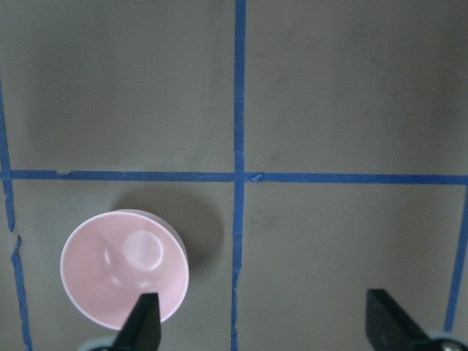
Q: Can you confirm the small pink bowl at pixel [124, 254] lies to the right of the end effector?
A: no
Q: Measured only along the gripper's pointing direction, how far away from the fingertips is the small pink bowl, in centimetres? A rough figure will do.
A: 20 centimeters
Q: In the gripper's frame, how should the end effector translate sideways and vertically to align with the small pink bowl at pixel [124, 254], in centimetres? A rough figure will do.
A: 13 centimeters left; 5 centimeters down
